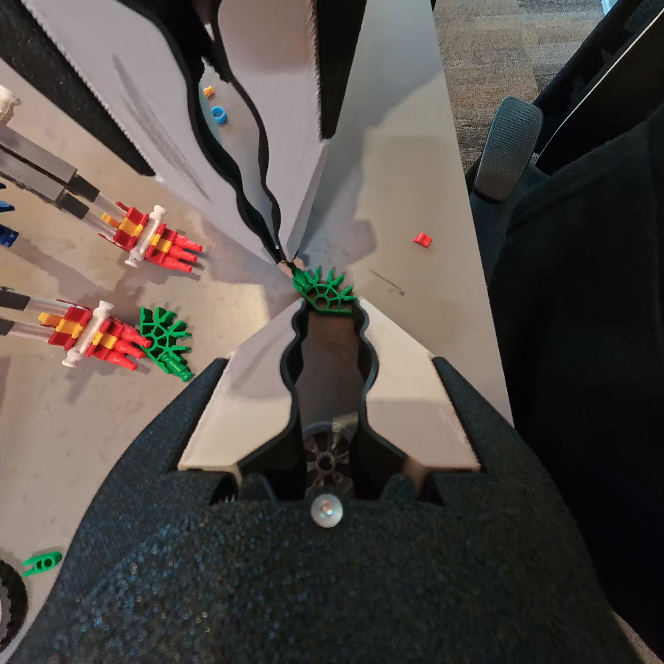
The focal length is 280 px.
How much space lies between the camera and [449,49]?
1354 millimetres

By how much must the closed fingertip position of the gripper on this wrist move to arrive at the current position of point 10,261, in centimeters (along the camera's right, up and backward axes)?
(-17.7, 2.3, -0.1)

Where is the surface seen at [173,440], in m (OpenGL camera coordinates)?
(-0.039, -0.026, -0.068)

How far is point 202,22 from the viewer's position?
8.8 centimetres

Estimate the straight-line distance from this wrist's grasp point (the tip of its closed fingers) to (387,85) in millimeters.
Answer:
148

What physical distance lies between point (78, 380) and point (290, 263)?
0.126 meters

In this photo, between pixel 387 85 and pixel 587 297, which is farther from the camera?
pixel 387 85

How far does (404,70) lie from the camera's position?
179 millimetres

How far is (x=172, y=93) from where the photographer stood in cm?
7.7

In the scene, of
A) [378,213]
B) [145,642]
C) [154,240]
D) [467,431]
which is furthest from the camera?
[378,213]

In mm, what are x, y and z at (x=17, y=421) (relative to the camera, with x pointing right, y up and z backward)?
(-159, -45, -141)

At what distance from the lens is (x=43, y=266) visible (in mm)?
153

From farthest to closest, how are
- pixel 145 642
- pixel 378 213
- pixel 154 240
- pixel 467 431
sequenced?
1. pixel 378 213
2. pixel 154 240
3. pixel 467 431
4. pixel 145 642

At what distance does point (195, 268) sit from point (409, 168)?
139 millimetres

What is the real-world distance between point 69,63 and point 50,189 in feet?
0.160

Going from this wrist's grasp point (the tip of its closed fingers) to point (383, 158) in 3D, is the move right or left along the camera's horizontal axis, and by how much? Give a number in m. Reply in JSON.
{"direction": "right", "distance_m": 0.031}

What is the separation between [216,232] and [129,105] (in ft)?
0.274

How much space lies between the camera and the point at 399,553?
0.046 meters

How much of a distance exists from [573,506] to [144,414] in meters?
0.229

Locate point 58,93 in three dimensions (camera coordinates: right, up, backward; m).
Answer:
(-0.071, 0.062, -0.072)

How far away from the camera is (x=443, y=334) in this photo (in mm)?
154

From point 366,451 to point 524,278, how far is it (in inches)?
6.55

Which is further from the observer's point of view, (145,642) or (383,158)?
(383,158)

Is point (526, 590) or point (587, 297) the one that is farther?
point (587, 297)

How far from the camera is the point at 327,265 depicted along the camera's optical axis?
0.159 m

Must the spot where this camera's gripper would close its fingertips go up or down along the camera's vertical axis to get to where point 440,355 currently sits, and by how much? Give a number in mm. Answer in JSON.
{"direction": "down", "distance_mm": 28}

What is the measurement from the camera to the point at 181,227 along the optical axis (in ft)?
0.523
